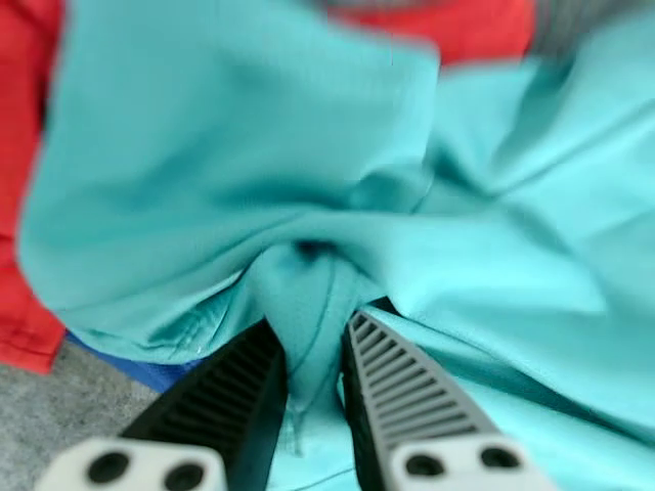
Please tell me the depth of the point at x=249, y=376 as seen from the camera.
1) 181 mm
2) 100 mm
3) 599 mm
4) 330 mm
2
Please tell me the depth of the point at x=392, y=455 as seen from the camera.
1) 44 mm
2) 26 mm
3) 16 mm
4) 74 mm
4
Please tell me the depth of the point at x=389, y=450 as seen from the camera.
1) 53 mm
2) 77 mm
2
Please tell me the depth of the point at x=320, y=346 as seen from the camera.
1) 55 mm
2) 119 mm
2
